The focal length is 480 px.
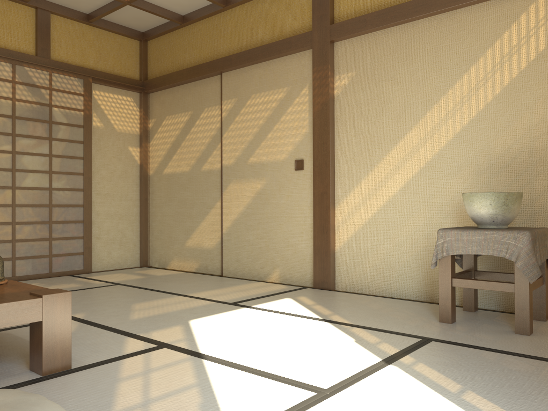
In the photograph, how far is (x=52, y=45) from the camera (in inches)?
207

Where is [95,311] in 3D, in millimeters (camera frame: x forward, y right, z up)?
(3369, -1265, -750)

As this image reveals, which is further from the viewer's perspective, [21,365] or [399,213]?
[399,213]

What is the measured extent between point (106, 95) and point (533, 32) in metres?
4.56

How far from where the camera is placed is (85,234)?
542 centimetres

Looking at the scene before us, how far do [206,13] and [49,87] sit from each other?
6.19ft

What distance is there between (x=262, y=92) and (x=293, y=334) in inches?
113

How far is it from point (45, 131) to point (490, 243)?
4.49 meters

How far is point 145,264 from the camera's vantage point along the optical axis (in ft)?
20.0

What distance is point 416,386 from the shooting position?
1.92 m

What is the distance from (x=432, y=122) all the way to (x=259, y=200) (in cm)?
190

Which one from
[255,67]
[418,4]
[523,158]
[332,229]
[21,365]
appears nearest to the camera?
[21,365]

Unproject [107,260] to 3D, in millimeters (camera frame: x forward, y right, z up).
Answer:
(5746, -2016, -664)

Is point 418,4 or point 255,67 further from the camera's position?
point 255,67

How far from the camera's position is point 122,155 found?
5919 mm

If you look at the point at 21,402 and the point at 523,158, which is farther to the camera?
the point at 523,158

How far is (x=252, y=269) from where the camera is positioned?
4938 millimetres

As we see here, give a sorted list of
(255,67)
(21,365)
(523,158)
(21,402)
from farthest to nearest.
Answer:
(255,67) > (523,158) > (21,365) > (21,402)

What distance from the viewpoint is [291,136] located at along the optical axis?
461cm

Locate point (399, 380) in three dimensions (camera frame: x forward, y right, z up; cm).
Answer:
(199, 52, -73)

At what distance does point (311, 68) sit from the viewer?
4.47 m

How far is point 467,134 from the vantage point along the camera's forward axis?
354 centimetres

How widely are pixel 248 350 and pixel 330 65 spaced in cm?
277
